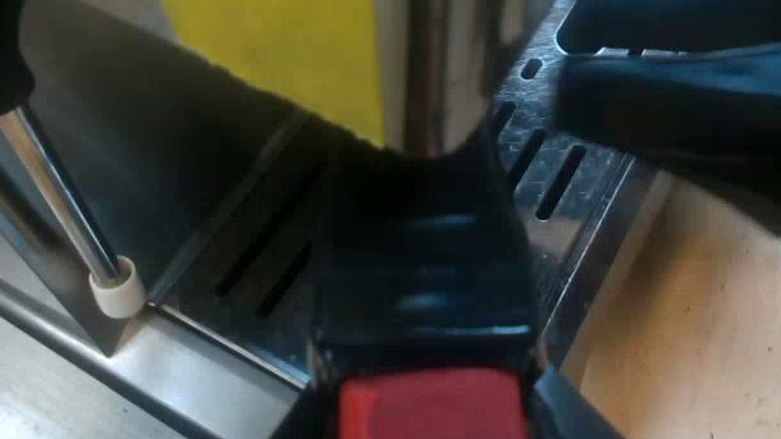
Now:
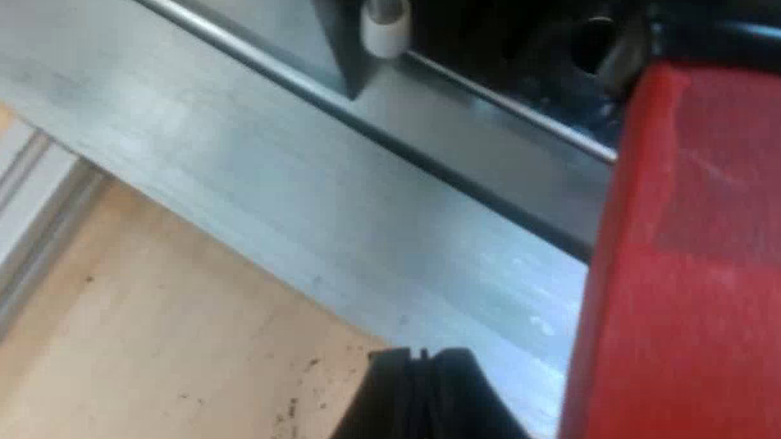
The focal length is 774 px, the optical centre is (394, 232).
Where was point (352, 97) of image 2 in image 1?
[108, 356]
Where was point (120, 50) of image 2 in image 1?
out of view
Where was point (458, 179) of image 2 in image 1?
[207, 436]
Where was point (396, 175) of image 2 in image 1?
[143, 433]
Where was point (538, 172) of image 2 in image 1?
hidden
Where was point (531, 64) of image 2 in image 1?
[282, 322]
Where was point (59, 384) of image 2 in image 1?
out of view
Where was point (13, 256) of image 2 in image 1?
out of view
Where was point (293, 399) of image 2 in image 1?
out of view
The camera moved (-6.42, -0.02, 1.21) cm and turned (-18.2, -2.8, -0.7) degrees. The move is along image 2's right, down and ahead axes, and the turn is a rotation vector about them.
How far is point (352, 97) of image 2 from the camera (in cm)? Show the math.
Same point in image 1: (108, 356)
Lens distortion: small
With the camera's turn undone = (108, 356) rotated by (18.2, 2.8, 0.7) degrees = (150, 105)
Parallax in x = 150 − 352 = -202 px
Pixels from centre = 150 − 394 = -244 px
Depth = (focal length × move right − pixels from centre × move ahead) ÷ parallax = (774 × (-6.42) − (-244) × 1.21) ÷ (-202) = (-4969.08 − (-295.24)) ÷ (-202) = -4673.84 ÷ (-202) = 23.1 cm
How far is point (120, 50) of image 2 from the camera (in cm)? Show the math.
Same point in image 1: out of view, so can't triangulate
Depth by eye ≈ 24.7 cm
